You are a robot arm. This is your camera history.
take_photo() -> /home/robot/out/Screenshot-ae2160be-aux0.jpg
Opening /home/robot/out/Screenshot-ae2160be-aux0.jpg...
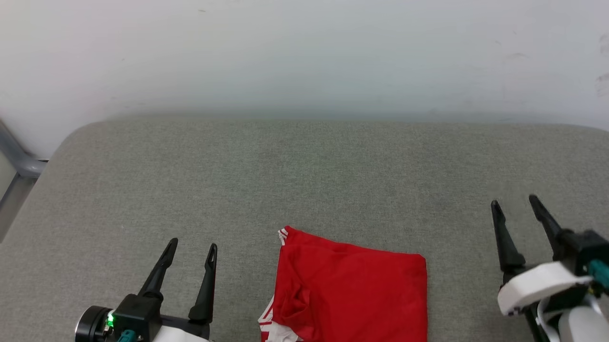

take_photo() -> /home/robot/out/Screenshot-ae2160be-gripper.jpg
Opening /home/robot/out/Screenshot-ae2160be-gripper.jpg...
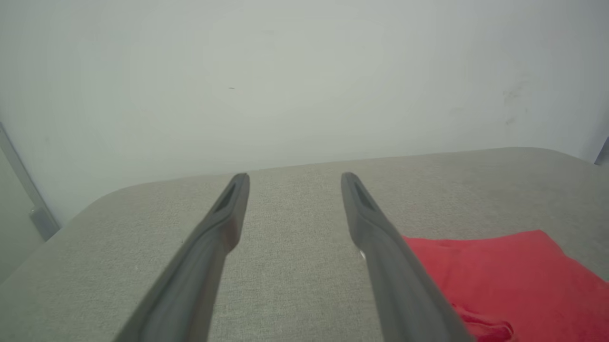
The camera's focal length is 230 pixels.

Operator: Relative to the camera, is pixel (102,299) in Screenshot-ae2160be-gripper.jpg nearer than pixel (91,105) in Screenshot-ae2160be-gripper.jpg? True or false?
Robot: true
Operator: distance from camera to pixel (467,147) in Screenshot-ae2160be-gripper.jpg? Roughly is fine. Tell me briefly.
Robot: Around 77 centimeters.
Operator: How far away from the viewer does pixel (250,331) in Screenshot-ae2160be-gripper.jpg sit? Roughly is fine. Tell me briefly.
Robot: The depth is 21 centimeters.
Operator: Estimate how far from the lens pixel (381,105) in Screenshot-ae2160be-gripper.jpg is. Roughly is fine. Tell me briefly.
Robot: Around 67 centimeters.
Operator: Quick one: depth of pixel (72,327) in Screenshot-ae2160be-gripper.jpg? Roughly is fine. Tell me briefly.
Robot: Roughly 21 centimeters from the viewpoint.
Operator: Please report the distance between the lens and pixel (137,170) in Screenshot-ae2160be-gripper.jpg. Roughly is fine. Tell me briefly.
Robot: 66 centimeters.
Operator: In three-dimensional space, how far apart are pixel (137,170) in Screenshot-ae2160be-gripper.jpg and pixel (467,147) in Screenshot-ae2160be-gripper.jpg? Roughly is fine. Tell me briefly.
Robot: They're about 104 centimeters apart.
